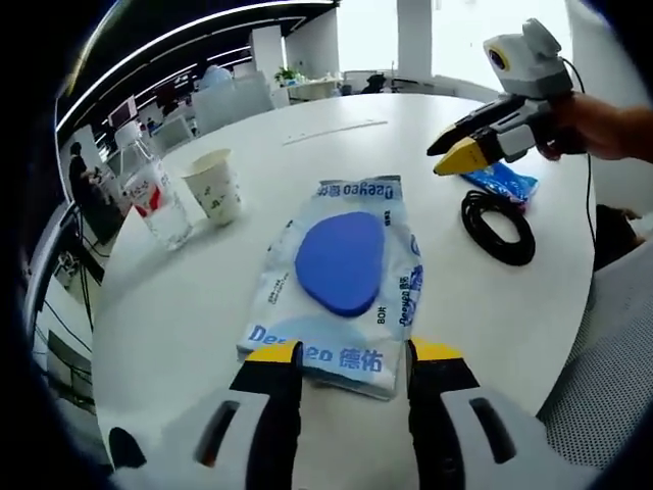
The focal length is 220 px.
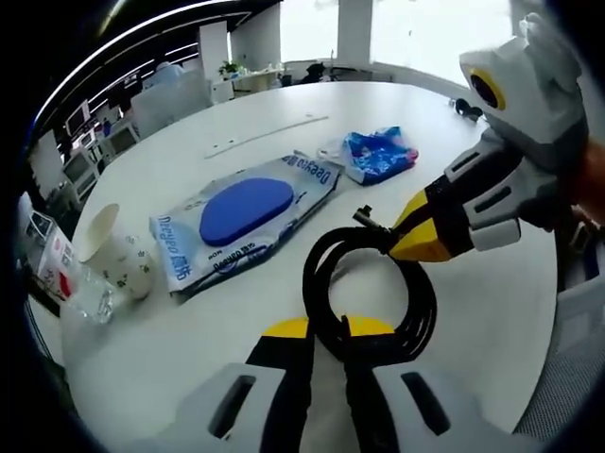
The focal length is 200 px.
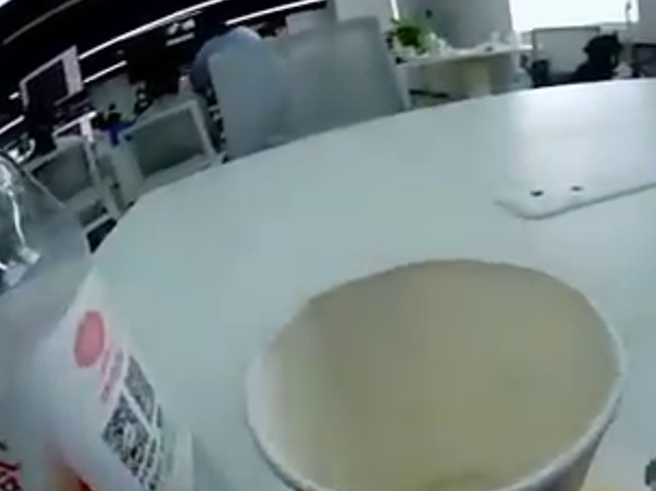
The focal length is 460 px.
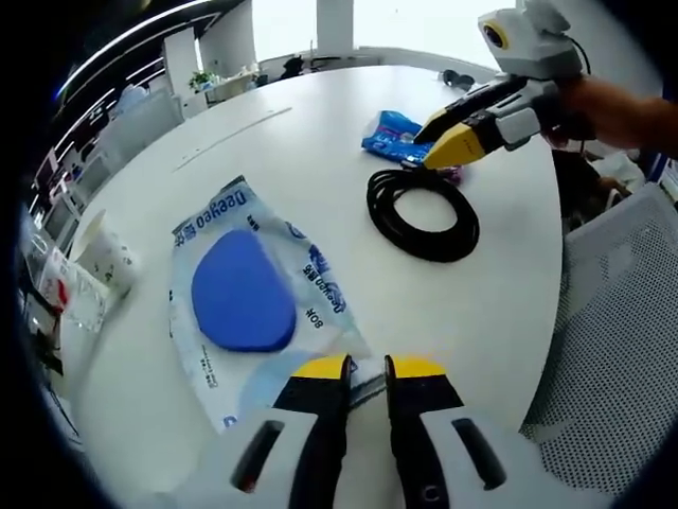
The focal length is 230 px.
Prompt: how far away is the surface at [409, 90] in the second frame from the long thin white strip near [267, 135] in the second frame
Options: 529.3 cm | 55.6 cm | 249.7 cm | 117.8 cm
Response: 117.8 cm

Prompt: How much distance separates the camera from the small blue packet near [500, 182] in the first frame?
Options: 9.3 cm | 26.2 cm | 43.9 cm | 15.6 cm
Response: 26.2 cm

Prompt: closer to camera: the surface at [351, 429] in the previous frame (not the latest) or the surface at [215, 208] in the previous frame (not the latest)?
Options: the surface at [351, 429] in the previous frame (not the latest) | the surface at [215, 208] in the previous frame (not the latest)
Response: the surface at [351, 429] in the previous frame (not the latest)

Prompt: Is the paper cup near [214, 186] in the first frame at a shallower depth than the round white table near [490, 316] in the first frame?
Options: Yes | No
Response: No

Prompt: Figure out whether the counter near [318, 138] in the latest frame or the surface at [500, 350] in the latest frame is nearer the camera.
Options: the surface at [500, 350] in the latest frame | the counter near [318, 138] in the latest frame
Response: the surface at [500, 350] in the latest frame

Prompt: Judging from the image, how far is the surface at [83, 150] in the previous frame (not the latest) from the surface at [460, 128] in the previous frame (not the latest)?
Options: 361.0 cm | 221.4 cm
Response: 221.4 cm

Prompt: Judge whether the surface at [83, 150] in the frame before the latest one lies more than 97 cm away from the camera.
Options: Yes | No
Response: Yes

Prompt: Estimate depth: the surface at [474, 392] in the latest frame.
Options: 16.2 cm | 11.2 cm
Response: 11.2 cm

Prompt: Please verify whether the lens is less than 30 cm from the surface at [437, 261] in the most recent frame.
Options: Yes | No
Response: Yes

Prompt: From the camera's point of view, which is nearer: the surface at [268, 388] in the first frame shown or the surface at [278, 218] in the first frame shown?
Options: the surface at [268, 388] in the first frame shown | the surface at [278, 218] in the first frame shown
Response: the surface at [268, 388] in the first frame shown

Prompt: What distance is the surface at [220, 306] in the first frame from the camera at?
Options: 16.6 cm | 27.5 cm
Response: 16.6 cm

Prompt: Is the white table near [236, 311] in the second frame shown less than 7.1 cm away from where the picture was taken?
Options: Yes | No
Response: No

